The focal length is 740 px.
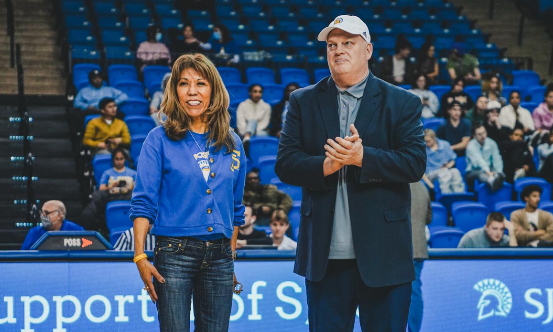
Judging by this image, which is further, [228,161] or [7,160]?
[7,160]

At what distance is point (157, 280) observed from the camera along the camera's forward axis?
306 cm

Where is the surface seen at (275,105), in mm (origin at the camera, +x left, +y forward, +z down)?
(20, 10365, -841)

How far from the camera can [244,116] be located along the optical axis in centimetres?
1035

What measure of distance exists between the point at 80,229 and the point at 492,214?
13.2 ft

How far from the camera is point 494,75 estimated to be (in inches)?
453

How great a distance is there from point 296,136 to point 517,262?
2.53 m

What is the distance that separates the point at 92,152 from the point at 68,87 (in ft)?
7.23

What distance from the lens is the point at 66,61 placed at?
38.7 feet

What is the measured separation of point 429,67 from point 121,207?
635cm

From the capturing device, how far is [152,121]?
32.4ft

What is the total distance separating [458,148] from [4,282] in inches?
279

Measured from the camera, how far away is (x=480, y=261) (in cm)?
507

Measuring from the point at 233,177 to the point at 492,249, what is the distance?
8.25 feet

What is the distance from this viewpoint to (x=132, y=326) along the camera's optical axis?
4714mm

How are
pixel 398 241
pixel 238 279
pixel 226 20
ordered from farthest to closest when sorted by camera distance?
1. pixel 226 20
2. pixel 238 279
3. pixel 398 241

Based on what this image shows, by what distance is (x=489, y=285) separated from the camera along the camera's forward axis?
505 centimetres

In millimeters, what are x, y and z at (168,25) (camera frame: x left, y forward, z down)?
(1914, 13079, -2479)

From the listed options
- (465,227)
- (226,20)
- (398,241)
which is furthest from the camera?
(226,20)

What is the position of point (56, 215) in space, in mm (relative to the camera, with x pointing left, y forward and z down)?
(2014, 6790, 451)

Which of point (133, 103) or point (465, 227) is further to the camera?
point (133, 103)

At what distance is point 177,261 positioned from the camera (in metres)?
3.07

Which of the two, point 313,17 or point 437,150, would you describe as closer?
point 437,150
